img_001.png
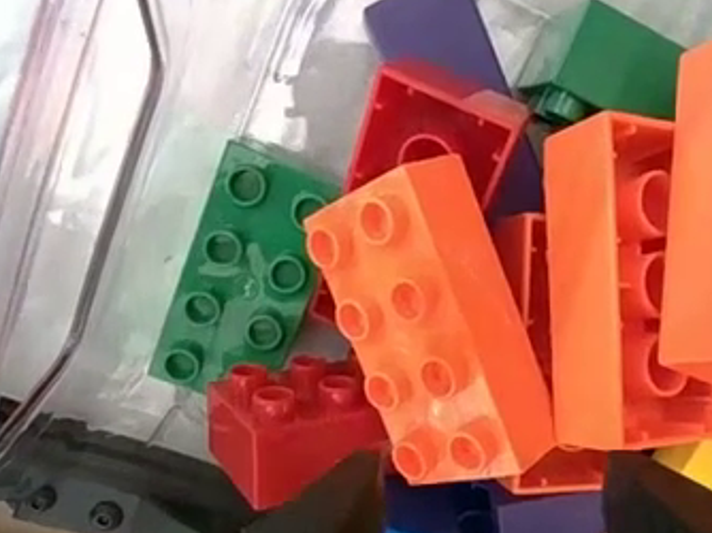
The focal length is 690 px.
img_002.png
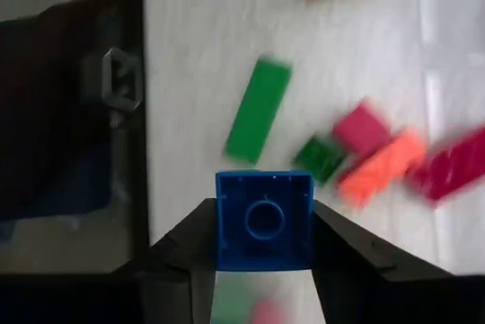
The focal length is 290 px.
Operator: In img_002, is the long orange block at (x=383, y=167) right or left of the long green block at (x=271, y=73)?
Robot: right
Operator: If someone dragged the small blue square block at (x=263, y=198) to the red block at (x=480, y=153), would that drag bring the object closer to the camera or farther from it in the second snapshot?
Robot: farther
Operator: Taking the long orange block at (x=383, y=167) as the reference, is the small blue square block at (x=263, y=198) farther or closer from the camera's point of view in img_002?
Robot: closer
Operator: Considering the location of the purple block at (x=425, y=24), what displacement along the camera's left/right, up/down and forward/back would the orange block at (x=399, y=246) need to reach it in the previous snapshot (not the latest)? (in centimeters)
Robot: 0.6 centimetres to the right / 5.8 centimetres up / 3.4 centimetres forward
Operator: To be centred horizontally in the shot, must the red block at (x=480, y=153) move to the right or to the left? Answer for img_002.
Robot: left
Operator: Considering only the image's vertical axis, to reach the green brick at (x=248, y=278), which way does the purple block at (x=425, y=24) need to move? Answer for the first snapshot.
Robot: down
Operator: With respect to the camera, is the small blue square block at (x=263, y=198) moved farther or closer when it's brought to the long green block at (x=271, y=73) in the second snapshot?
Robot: farther
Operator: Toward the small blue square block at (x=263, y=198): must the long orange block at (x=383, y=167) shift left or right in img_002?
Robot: left
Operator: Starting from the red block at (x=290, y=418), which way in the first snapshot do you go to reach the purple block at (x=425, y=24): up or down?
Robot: up
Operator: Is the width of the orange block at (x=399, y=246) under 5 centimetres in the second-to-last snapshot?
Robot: yes
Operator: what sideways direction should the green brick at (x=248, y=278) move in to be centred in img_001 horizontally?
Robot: right
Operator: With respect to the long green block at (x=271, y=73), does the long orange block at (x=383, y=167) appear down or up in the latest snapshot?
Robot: down
